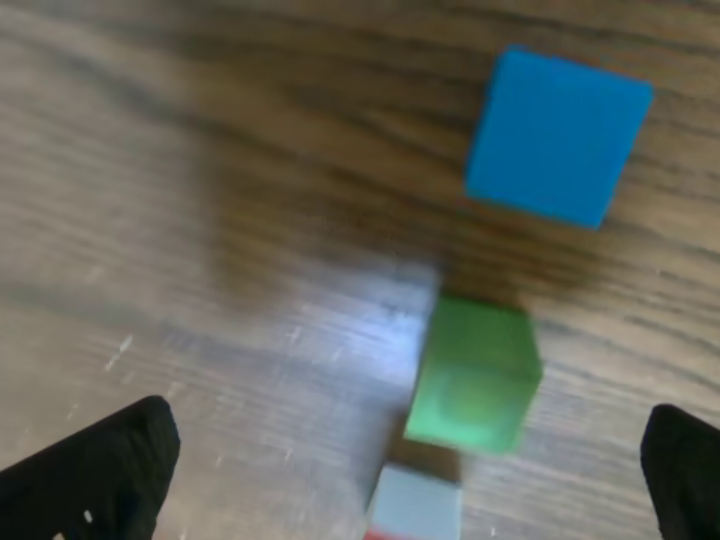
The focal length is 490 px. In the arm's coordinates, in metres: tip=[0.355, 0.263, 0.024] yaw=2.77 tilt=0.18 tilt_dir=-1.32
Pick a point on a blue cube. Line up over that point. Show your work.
Blue cube: at (558, 135)
Spot straight below the gripper: (413, 393)
Gap right in the image ≈ 0.024 m
Gap up in the image ≈ 0.057 m
Image right, in the arm's axes = (cos(yaw), sin(yaw)) = (cos(2.77), sin(2.77)) = (-0.932, 0.363)
Image up, in the arm's axes = (-sin(yaw), cos(yaw)) = (-0.363, -0.932)
Move = gap right × image right + gap up × image up = 0.024 × (-0.932, 0.363) + 0.057 × (-0.363, -0.932) = (-0.043, -0.044) m
Goal = tip + move = (0.355, 0.263) + (-0.043, -0.044) = (0.312, 0.219) m
Distance to move = √((-0.043)² + (-0.044)²) = 0.062 m
Lined up before moving (within 0.02 m)? 0.062 ≥ 0.02, so no
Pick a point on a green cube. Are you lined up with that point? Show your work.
Green cube: at (476, 375)
Spot straight below the gripper: (413, 393)
Gap right in the image ≈ 0.014 m
Gap up in the image ≈ 0.006 m
Image right, in the arm's axes = (cos(yaw), sin(yaw)) = (cos(2.77), sin(2.77)) = (-0.932, 0.363)
Image up, in the arm's axes = (-sin(yaw), cos(yaw)) = (-0.363, -0.932)
Move = gap right × image right + gap up × image up = 0.014 × (-0.932, 0.363) + 0.006 × (-0.363, -0.932) = (-0.015, -0.001) m
Goal = tip + move = (0.355, 0.263) + (-0.015, -0.001) = (0.340, 0.262) m
Distance to move = √((-0.015)² + (-0.001)²) = 0.015 m
Lined up (within 0.02 m)? 0.015 < 0.02, so yes
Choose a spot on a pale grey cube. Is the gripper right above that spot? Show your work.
Pale grey cube: at (416, 503)
Spot straight below the gripper: (413, 393)
Gap right in the image ≈ 0.000 m
Gap up in the image ≈ -0.049 m
Image right, in the arm's axes = (cos(yaw), sin(yaw)) = (cos(2.77), sin(2.77)) = (-0.932, 0.363)
Image up, in the arm's axes = (-sin(yaw), cos(yaw)) = (-0.363, -0.932)
Move = gap right × image right + gap up × image up = 0.000 × (-0.932, 0.363) + (-0.049) × (-0.363, -0.932) = (0.018, 0.046) m
Goal = tip + move = (0.355, 0.263) + (0.018, 0.046) = (0.373, 0.309) m
Distance to move = √(0.018² + 0.046²) = 0.049 m
Lined up (within 0.02 m)? 0.049 ≥ 0.02, so no
